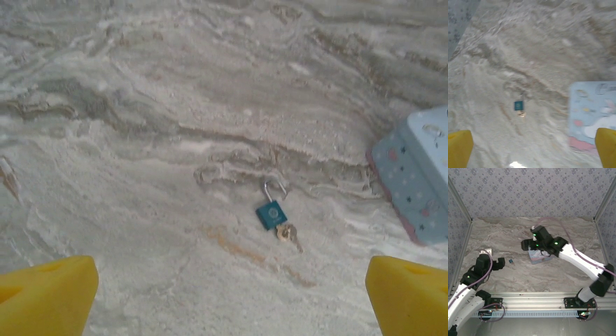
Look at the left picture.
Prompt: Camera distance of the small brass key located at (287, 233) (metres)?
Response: 0.275 metres

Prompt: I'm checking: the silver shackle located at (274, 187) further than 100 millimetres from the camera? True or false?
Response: true

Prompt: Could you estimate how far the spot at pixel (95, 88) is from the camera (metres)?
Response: 0.311 metres

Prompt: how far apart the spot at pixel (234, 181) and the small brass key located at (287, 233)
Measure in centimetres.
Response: 7.5 centimetres

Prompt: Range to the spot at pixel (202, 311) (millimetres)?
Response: 236 millimetres

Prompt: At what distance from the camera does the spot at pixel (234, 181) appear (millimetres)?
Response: 290 millimetres

